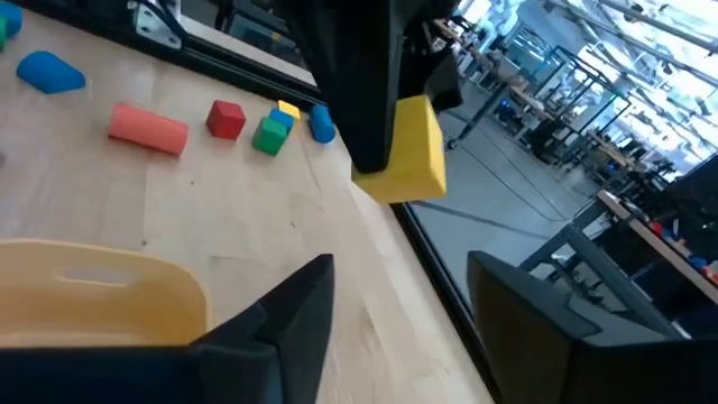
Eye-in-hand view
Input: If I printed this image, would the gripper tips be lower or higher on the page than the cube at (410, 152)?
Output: The gripper tips are lower in the image.
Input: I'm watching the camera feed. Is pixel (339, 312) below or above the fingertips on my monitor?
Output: Pixel (339, 312) appears below the fingertips in the image.
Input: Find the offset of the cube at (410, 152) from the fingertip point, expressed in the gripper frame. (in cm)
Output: You'd move 0.7 cm to the right, 2.7 cm up and 3.3 cm forward.
